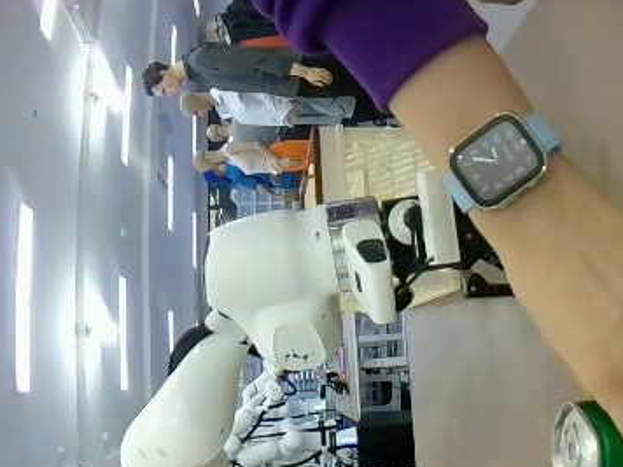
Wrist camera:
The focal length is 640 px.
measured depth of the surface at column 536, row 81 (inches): 27.1
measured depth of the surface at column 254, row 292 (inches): 21.8
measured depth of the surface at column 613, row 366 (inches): 11.3
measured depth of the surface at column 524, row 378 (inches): 27.0
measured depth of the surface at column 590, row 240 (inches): 11.9
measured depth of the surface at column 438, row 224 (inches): 20.4
